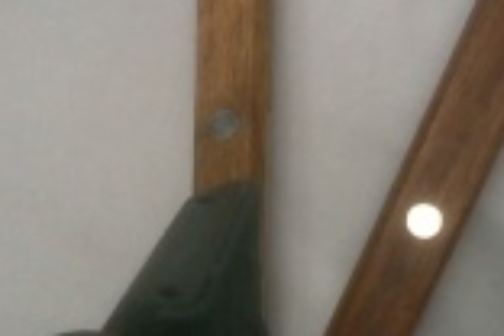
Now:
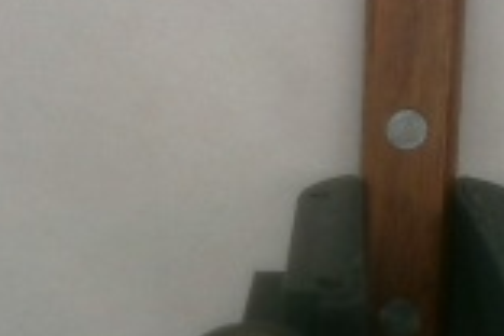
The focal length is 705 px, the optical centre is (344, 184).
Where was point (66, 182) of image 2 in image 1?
[93, 244]
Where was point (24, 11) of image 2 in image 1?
[64, 115]
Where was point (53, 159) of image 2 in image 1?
[83, 227]
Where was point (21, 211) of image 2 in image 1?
[58, 271]
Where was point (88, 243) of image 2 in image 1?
[110, 292]
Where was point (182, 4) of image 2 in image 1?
[182, 97]
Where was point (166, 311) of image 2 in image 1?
out of view
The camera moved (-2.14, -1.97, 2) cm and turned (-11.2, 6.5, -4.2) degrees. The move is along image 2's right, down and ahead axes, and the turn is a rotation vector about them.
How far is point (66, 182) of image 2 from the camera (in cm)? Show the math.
In image 1: (93, 244)
Lens distortion: small
Corrected for the turn = (93, 244) rotated by (11.2, -6.5, 4.2) degrees = (-2, 83)
Disparity in y = 83 - 182 = -99 px
Pixels from centre = 83 - 184 = -101 px
Depth = (focal length * move down - pixels from centre * move ahead) / disparity = (705 * (-1.97) - (-101) * 2) / (-99) = (-1388.85 - (-202)) / (-99) = -1186.85 / (-99) = 12.0 cm
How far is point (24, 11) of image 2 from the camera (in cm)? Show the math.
In image 1: (64, 115)
Lens distortion: small
Corrected for the turn = (64, 115) rotated by (11.2, -6.5, 4.2) degrees = (-37, -63)
Disparity in y = -63 - 11 = -74 px
Pixels from centre = -63 - 184 = -247 px
Depth = (focal length * move down - pixels from centre * move ahead) / disparity = (705 * (-1.97) - (-247) * 2) / (-74) = (-1388.85 - (-494)) / (-74) = -894.85 / (-74) = 12.1 cm
